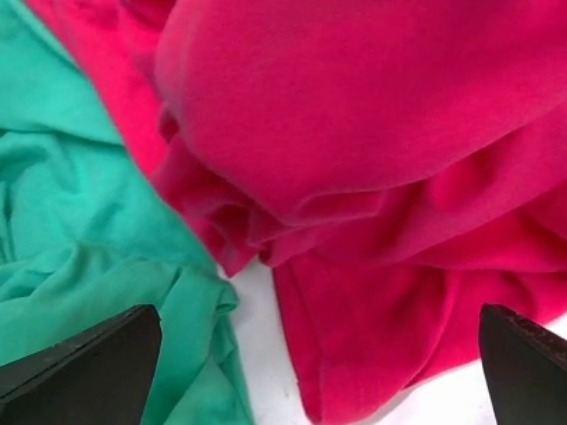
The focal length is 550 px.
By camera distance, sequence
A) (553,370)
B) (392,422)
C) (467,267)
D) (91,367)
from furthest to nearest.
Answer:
1. (392,422)
2. (467,267)
3. (91,367)
4. (553,370)

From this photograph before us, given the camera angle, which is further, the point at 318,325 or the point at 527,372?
the point at 318,325

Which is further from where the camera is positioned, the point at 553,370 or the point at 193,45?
the point at 193,45

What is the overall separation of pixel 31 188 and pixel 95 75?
0.06 metres

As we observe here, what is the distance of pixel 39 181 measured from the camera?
0.26 m

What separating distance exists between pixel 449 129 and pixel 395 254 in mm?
56

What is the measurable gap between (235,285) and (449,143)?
13.3 centimetres

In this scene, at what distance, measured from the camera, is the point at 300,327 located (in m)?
0.21

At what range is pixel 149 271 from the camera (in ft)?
0.68

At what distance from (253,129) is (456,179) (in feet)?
0.18

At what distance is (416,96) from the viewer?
112 millimetres

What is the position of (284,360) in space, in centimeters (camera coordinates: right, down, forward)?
(0.0, 5.9, 21.4)

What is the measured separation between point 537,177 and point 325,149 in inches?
2.54

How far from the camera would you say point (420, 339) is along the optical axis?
182 mm

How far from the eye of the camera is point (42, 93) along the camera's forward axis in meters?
0.26

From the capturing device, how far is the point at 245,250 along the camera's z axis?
0.16m

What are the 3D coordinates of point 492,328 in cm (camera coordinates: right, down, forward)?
(5.3, 2.9, 13.2)

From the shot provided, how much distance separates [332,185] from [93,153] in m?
0.17

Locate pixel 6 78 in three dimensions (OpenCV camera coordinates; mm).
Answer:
(-126, -60, 265)

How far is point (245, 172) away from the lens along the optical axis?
112 mm

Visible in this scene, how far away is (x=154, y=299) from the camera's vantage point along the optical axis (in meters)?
0.21

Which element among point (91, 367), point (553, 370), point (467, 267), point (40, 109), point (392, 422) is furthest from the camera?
point (40, 109)
